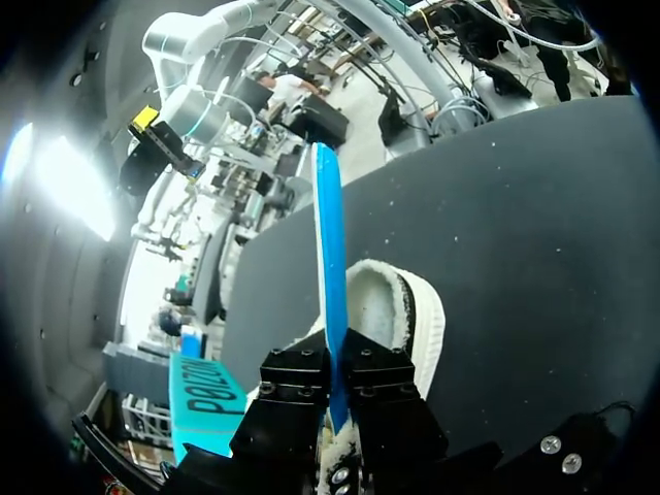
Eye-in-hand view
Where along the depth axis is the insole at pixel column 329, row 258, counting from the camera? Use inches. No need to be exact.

4 inches

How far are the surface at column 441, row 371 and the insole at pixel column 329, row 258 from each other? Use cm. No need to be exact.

12 centimetres

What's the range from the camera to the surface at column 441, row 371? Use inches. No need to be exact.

5 inches

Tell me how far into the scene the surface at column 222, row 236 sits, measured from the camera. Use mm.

1169 millimetres

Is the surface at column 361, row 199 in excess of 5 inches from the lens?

yes

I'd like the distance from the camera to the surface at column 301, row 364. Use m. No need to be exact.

0.07 metres

